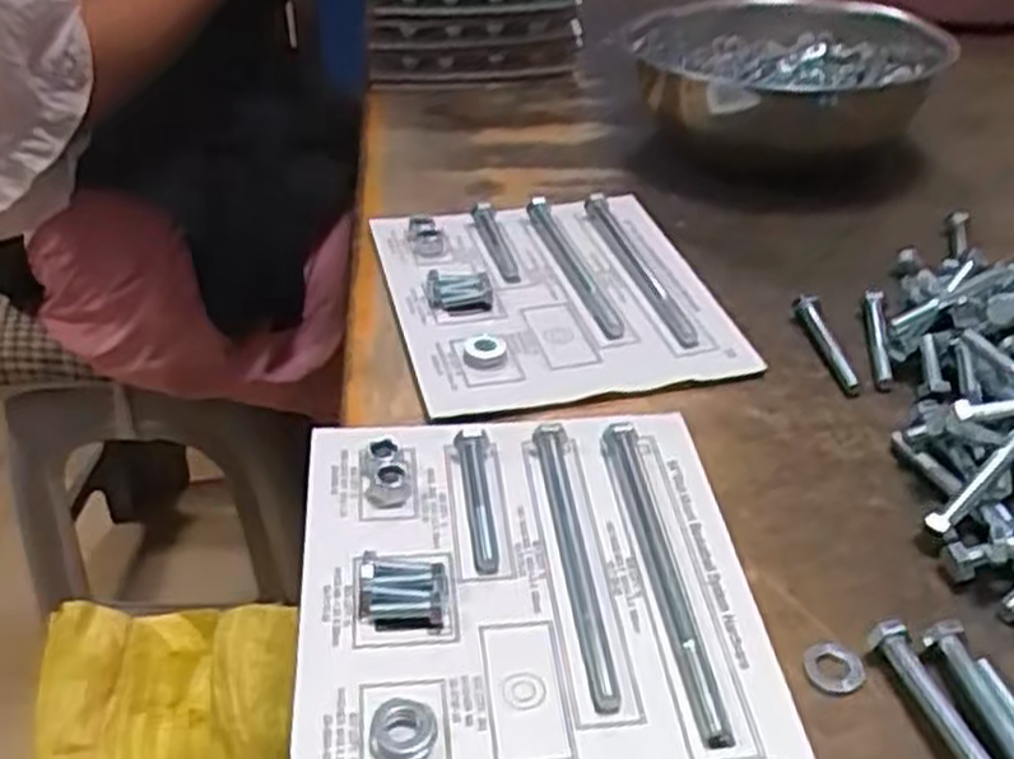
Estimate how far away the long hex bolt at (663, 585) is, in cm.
44.0
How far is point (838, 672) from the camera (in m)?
0.407
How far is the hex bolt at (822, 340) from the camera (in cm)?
57.9
